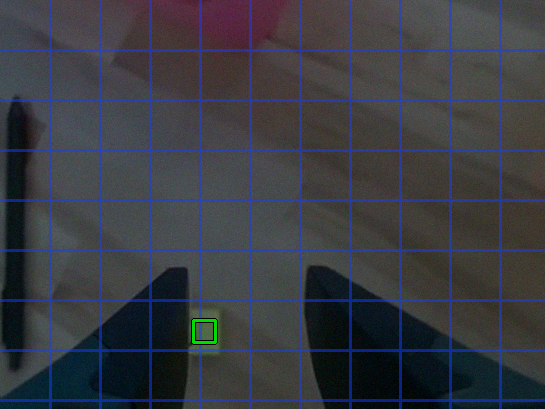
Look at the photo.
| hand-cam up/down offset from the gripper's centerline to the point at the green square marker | 9 centimeters down |
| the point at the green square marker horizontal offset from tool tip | 1 centimeter to the left |
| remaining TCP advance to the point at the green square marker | 11 centimeters |
